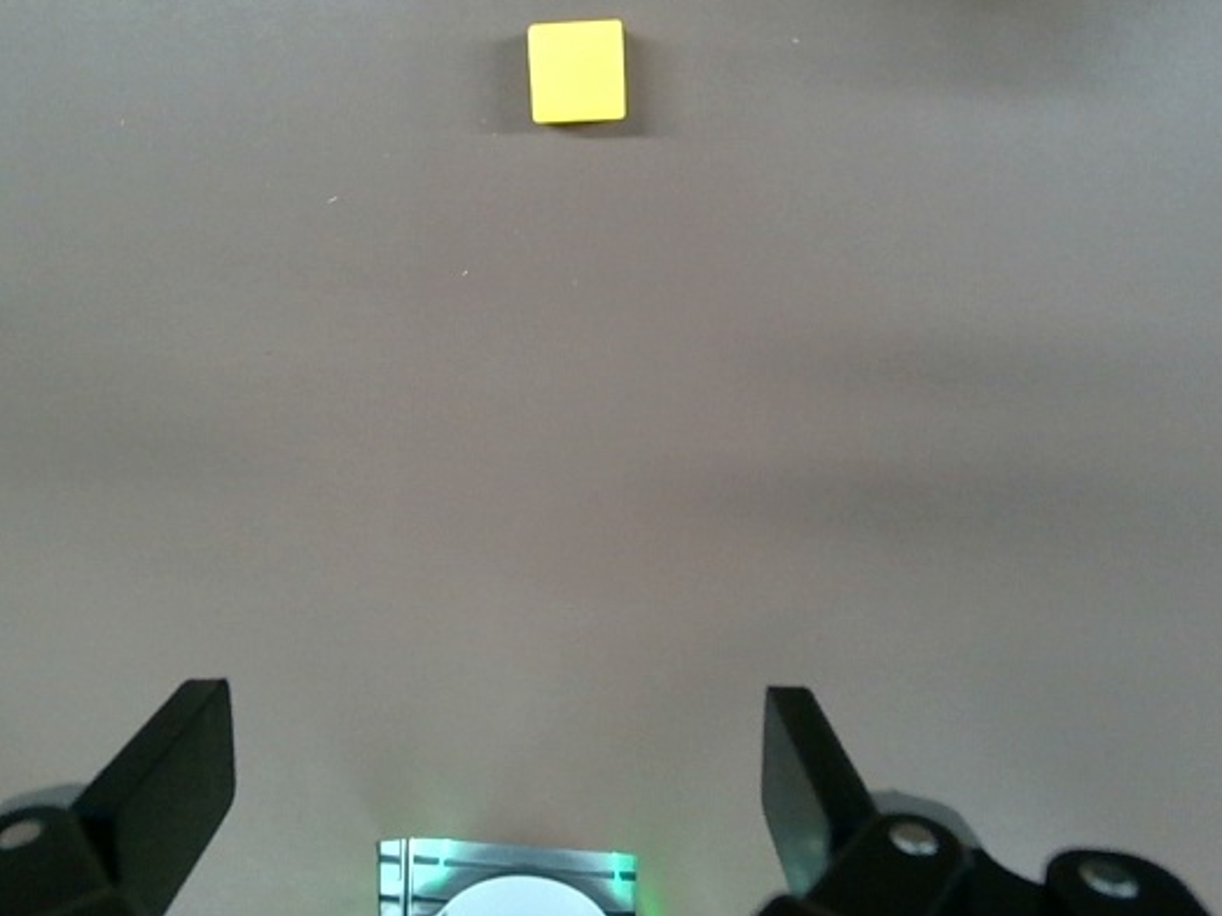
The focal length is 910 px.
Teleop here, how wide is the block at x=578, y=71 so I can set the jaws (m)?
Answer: 0.050
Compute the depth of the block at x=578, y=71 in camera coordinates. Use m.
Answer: 0.473
